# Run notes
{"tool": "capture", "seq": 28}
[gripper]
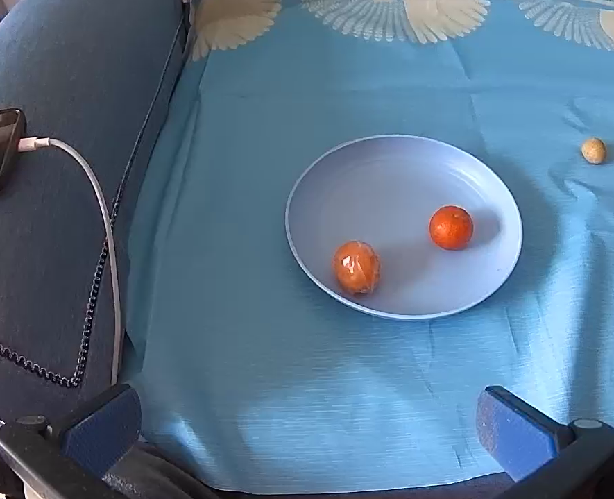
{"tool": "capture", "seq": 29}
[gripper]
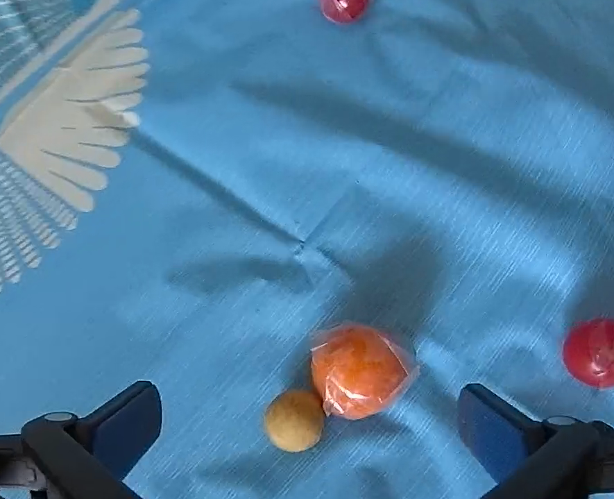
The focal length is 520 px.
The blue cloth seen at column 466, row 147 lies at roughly 9.5 in from the camera.
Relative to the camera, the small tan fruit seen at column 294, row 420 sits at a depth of 7.4 in.
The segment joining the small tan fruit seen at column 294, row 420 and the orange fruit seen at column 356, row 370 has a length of 1.3 in.
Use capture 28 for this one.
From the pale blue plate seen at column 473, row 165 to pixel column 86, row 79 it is 14.0 in.
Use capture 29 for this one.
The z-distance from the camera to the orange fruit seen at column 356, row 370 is 7.2 in.
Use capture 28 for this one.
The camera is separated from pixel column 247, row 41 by 25.2 in.
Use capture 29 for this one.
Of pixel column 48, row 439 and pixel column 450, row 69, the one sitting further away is pixel column 450, row 69.
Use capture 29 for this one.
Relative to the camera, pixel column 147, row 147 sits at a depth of 10.7 in.
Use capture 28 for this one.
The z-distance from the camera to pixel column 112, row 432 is 4.6 in.
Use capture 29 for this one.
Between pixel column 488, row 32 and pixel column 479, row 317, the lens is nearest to pixel column 479, row 317.
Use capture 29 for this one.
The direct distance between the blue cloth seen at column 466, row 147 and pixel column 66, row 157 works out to 8.8 in.
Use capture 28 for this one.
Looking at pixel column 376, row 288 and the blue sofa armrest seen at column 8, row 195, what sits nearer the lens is the blue sofa armrest seen at column 8, row 195.
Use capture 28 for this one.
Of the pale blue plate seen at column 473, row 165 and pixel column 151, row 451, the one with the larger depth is the pale blue plate seen at column 473, row 165.
